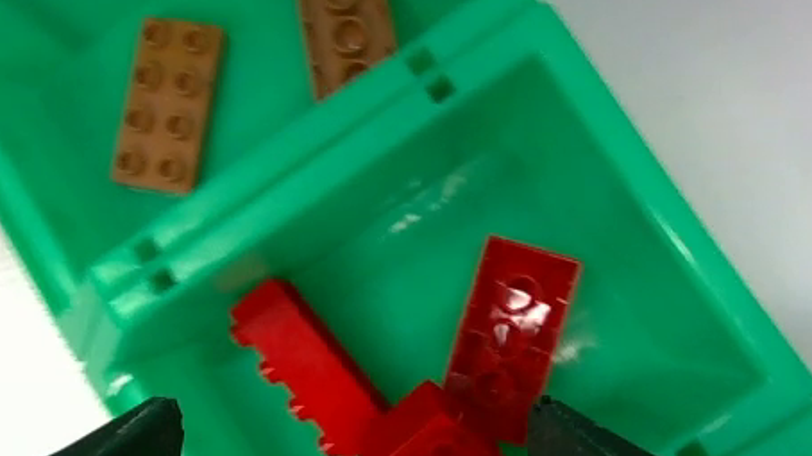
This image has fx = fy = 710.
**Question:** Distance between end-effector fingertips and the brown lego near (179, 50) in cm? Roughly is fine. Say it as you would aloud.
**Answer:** Seventeen centimetres.

